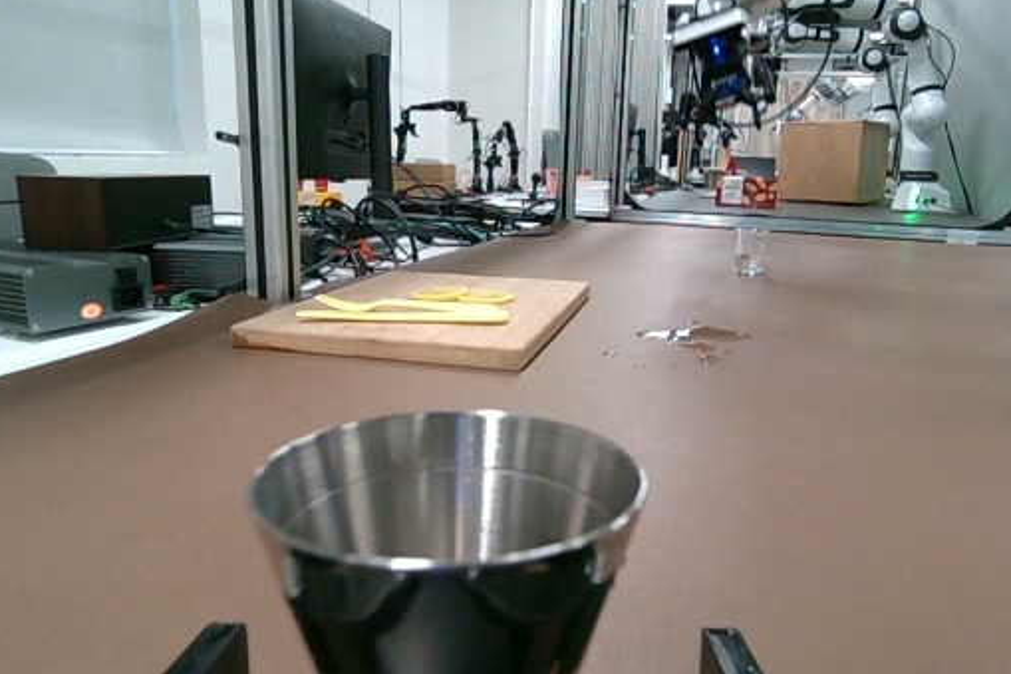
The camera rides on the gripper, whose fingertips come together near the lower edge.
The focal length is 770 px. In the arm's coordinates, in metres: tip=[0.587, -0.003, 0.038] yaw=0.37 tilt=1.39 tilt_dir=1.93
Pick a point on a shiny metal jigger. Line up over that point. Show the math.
Shiny metal jigger: at (447, 543)
Where the gripper would land: (477, 641)
Error right in the picture ≈ -0.007 m
Error up in the picture ≈ 0.005 m
Picture right, in the arm's axes = (cos(yaw), sin(yaw)) = (cos(0.37), sin(0.37)) = (0.932, 0.362)
Picture up, in the arm's axes = (-sin(yaw), cos(yaw)) = (-0.362, 0.932)
Move = error right × picture right + error up × picture up = -0.007 × (0.932, 0.362) + 0.005 × (-0.362, 0.932) = (-0.008, 0.002) m
New position = tip + move = (0.587, -0.003) + (-0.008, 0.002) = (0.579, -0.001) m
Distance to move = √((-0.008)² + 0.002²) = 0.008 m
Already lined up (within 0.02 m)? 0.008 < 0.02, so yes
